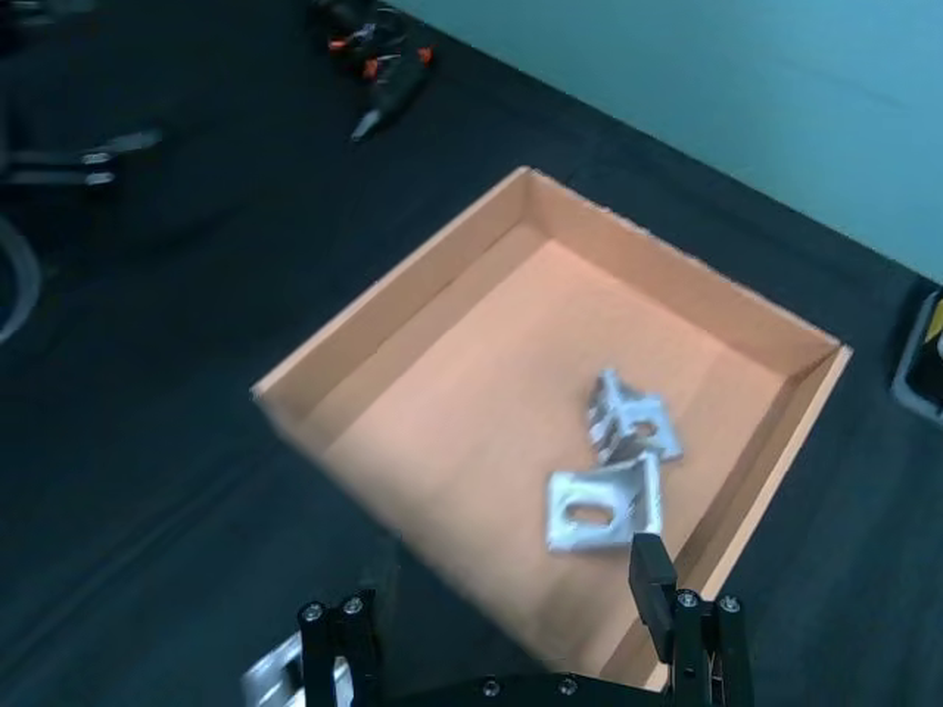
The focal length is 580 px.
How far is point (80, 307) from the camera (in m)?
0.33
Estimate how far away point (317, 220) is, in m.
0.37
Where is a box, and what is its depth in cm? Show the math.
Location: (439, 394)
Edge pixels: (433, 566), (655, 238)
Apparent span = √((655 − 433)² + (566 − 238)²) = 396 px
Actual span ≈ 20.4 cm
Distance from the camera = focal length × actual span / apparent span = 580 × 20.4 / 396 = 29.9 cm
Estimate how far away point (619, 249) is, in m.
0.33
